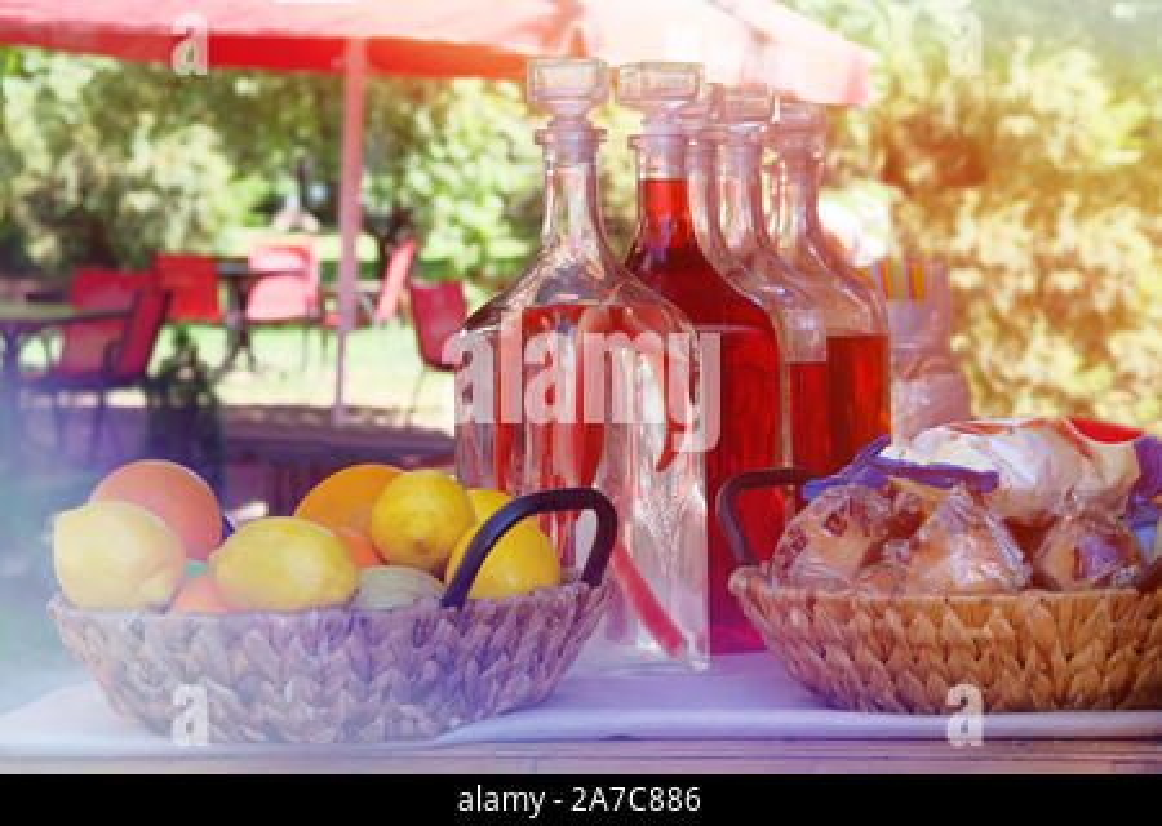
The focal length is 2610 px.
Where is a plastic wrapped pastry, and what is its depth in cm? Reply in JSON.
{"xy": [1031, 465], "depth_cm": 141.2}
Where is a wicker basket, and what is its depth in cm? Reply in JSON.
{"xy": [355, 654], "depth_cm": 129.3}
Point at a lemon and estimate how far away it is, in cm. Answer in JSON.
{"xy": [282, 566], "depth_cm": 131.5}
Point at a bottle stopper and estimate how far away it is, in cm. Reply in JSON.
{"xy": [659, 91], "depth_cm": 144.5}
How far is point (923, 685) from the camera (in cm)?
134.4
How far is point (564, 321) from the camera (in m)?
1.42
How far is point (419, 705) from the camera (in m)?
1.32
